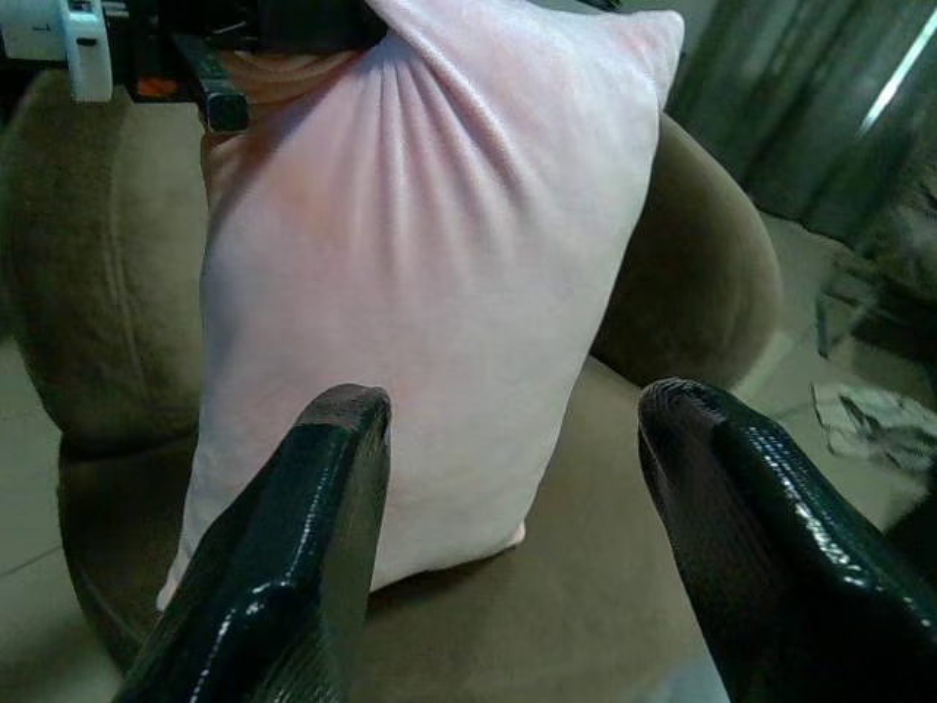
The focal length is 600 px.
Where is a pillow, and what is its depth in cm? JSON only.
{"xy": [426, 280], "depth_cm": 29.0}
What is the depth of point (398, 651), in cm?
46.2
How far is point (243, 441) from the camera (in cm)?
31.4
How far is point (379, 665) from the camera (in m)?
0.46
